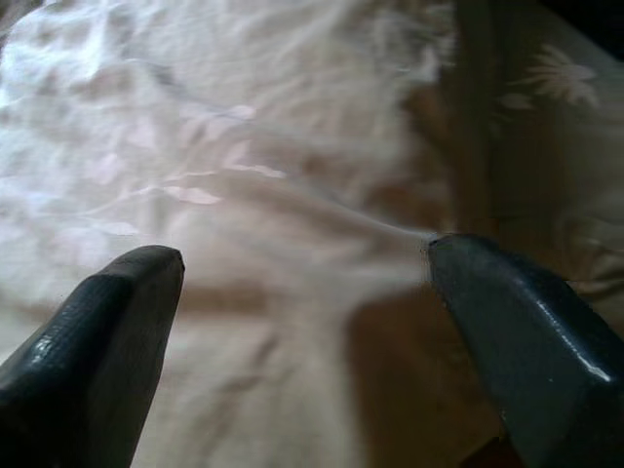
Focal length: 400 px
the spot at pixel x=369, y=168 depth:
15 centimeters
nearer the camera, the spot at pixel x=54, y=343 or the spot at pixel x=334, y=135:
the spot at pixel x=54, y=343
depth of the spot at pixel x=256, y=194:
15 centimeters
